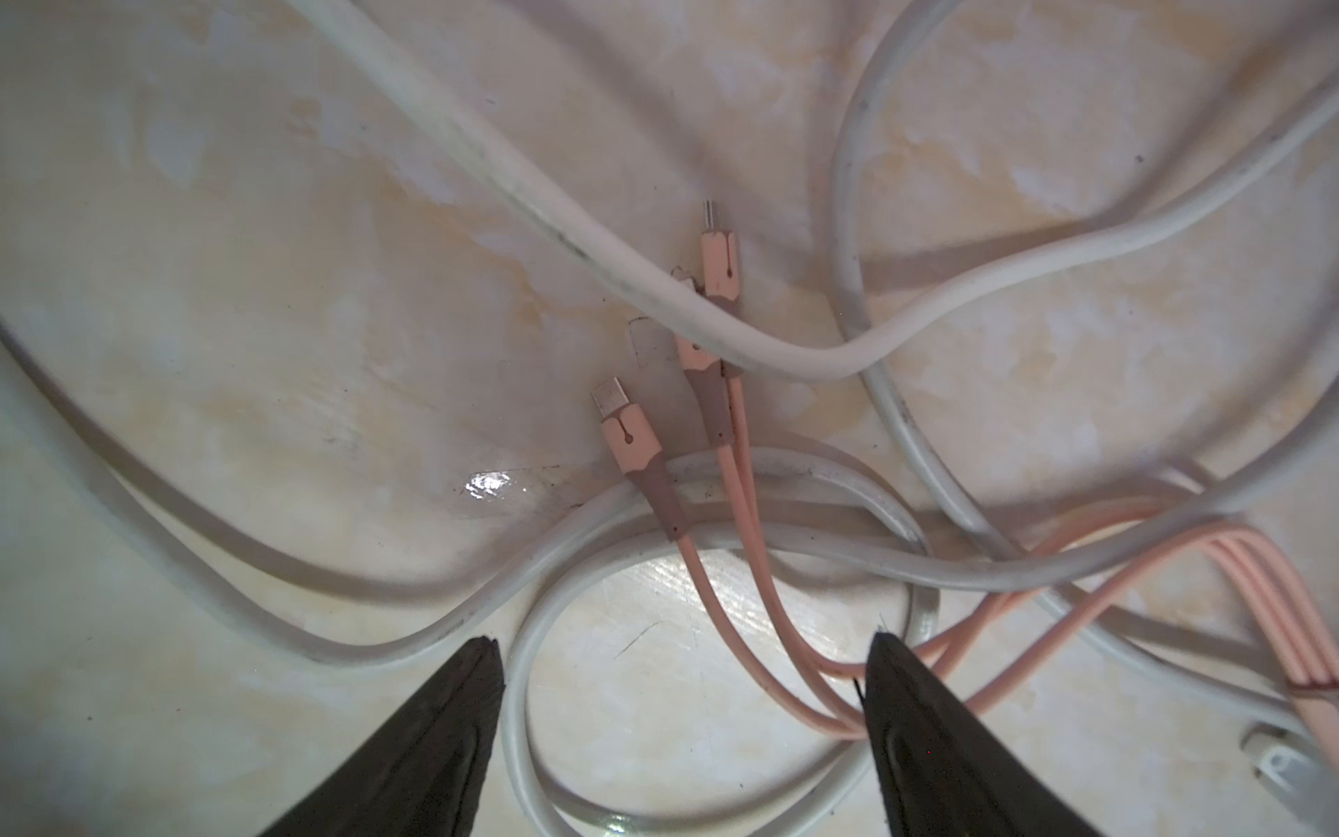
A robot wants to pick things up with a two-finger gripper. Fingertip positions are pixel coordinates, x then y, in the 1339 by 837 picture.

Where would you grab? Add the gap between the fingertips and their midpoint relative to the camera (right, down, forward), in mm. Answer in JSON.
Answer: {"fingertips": [[598, 347], [671, 202]], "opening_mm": 31, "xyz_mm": [-9, -23, 95]}

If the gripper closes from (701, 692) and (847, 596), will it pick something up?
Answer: Yes

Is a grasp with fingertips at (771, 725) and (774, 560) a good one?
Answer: No

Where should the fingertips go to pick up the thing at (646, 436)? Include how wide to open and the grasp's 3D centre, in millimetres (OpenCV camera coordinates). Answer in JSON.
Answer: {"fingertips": [[646, 609], [859, 607]], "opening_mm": 58, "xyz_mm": [21, 53, 126]}

